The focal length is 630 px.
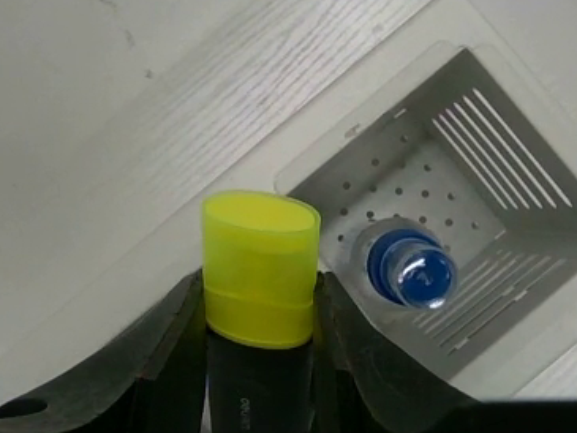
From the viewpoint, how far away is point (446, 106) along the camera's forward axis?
240 mm

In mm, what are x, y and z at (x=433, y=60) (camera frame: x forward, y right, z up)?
(186, 43, 47)

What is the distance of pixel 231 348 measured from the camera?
0.140 metres

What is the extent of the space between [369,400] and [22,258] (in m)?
0.282

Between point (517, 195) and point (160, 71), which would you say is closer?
point (517, 195)

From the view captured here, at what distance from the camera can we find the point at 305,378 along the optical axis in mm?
148

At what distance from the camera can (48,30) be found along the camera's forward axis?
1.041ft

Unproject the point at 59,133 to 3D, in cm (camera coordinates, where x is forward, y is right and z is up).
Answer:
(31.7, -11.7, 4.2)

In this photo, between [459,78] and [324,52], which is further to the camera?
[324,52]

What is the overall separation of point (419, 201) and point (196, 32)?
14.0 cm

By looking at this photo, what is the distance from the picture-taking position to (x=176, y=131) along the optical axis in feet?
1.038

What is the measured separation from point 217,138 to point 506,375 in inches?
7.33

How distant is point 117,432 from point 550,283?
0.162m

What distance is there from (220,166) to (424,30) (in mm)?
152

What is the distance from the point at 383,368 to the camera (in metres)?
0.089

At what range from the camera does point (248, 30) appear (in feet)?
1.037

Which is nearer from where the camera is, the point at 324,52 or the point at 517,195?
the point at 517,195

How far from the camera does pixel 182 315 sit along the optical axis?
0.114 metres

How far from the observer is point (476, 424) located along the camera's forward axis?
3.3 cm

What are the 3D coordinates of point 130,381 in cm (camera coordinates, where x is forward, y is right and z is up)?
(8.4, -2.1, -2.2)

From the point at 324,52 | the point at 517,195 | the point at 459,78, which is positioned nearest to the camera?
the point at 459,78

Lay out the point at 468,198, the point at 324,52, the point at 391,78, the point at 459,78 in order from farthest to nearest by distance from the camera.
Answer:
the point at 324,52, the point at 468,198, the point at 459,78, the point at 391,78

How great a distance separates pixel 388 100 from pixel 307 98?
133mm
